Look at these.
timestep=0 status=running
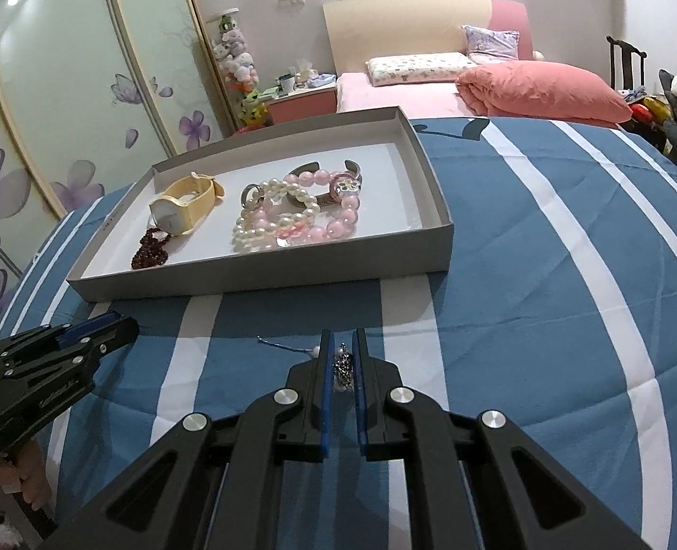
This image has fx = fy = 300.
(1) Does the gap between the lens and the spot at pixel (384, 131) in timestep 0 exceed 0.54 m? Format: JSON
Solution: {"answer": false}
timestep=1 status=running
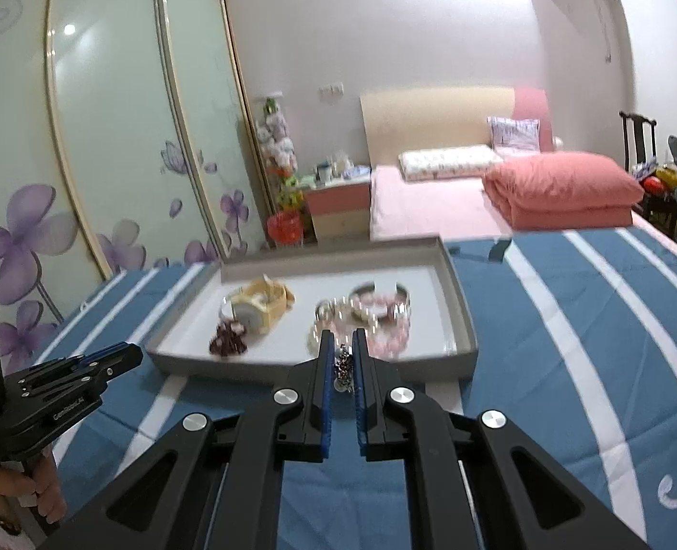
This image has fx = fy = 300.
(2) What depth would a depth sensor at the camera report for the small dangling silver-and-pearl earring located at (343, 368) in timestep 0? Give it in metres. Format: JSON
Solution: {"answer_m": 0.121}
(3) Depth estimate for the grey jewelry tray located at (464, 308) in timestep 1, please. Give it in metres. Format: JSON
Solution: {"answer_m": 0.239}
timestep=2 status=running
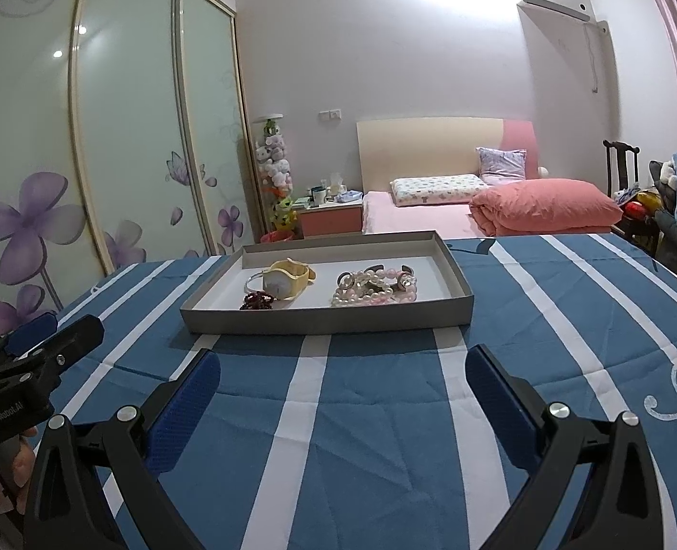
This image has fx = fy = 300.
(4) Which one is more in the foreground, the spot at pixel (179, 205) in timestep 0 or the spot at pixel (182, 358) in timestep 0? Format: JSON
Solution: {"answer": "spot at pixel (182, 358) in timestep 0"}
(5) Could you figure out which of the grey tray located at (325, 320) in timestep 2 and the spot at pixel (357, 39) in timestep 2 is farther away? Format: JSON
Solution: {"answer": "spot at pixel (357, 39) in timestep 2"}
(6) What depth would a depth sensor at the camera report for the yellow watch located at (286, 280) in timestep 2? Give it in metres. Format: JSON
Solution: {"answer_m": 0.351}
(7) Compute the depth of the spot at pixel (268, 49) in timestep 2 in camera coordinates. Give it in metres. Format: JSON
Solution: {"answer_m": 1.770}
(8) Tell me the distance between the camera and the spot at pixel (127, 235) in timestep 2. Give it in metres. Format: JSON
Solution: {"answer_m": 0.984}
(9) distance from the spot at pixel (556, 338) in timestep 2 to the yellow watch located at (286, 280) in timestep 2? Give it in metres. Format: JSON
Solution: {"answer_m": 0.305}
